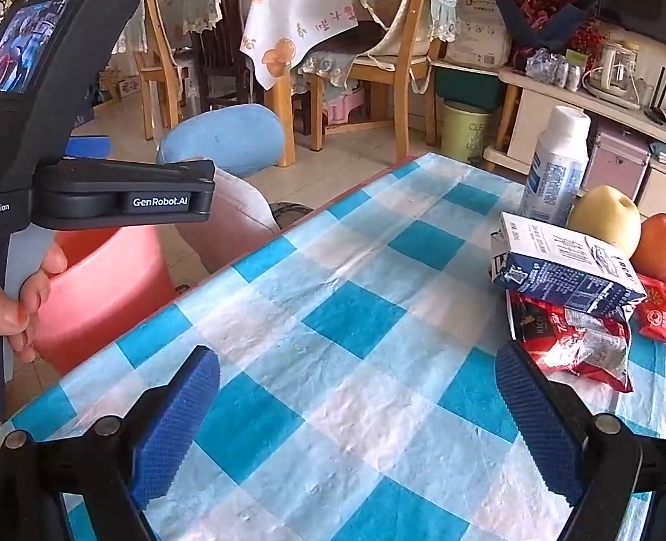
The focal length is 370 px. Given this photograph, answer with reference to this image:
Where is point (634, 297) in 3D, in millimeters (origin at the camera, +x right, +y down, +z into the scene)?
(225, 24, 209)

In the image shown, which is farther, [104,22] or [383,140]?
[383,140]

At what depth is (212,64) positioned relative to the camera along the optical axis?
135.6 cm

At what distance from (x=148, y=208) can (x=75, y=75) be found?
65mm

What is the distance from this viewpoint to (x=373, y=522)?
0.158 metres

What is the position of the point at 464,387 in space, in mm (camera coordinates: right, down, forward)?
(83, 76, 219)

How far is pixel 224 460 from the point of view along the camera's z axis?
185 millimetres

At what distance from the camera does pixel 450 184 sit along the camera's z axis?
423 millimetres

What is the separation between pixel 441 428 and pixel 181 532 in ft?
0.527

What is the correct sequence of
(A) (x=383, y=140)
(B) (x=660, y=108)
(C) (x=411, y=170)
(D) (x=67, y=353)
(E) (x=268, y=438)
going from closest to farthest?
(E) (x=268, y=438) < (D) (x=67, y=353) < (C) (x=411, y=170) < (B) (x=660, y=108) < (A) (x=383, y=140)

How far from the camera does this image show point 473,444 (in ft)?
0.618

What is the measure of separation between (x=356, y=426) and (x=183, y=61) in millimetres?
1776

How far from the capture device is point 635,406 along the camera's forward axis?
0.613 feet

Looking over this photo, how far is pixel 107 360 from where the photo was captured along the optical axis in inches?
8.87

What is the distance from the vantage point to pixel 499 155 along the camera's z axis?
1.294 metres

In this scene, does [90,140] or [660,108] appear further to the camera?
[660,108]

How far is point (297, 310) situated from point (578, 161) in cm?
27.9

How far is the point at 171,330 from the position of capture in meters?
0.252

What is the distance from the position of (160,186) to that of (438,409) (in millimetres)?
194

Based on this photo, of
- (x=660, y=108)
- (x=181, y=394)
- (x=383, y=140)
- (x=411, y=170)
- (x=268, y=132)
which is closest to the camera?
(x=181, y=394)

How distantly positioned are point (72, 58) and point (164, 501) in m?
0.215

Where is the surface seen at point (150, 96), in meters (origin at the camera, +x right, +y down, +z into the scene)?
(-1.045, -0.954, 1.729)

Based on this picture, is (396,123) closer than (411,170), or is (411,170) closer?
(411,170)
